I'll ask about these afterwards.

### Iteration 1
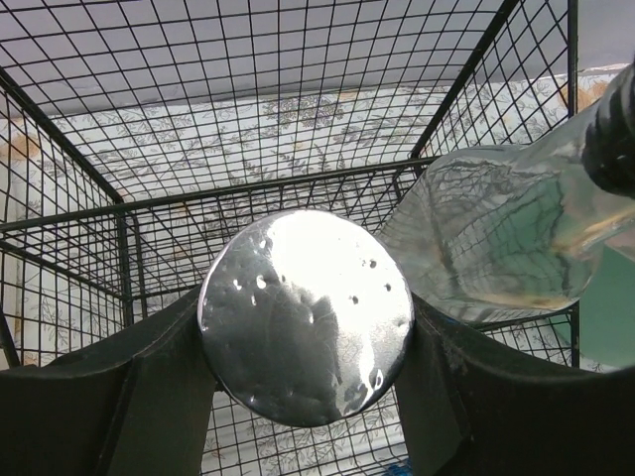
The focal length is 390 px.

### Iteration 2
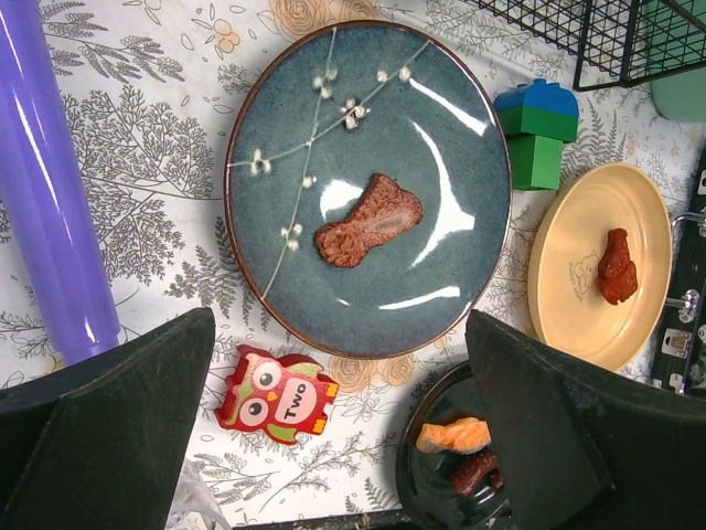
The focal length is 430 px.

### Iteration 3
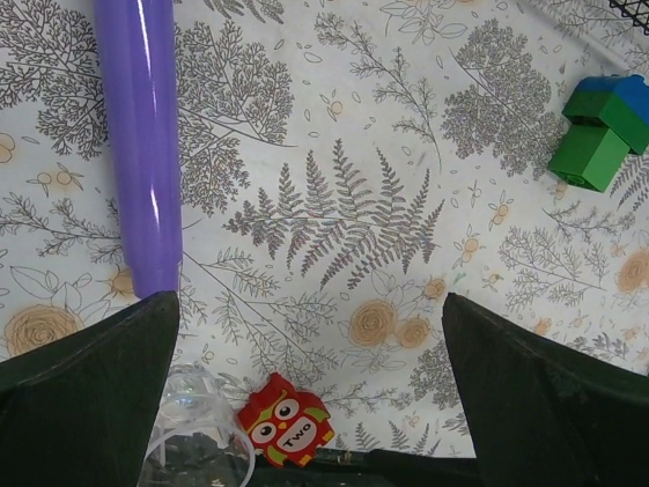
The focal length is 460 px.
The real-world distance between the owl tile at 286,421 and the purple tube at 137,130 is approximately 21.7 centimetres.
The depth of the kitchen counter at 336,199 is 29.6 centimetres.
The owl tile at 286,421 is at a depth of 31.7 centimetres.
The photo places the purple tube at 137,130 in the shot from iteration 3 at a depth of 21.0 centimetres.
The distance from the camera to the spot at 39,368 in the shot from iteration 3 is 8.2 centimetres.
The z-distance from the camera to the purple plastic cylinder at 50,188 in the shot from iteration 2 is 19.2 centimetres.
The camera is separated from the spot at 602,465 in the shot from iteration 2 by 7.2 centimetres.
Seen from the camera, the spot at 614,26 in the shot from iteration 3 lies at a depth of 33.8 centimetres.
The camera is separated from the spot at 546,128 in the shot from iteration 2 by 32.6 centimetres.
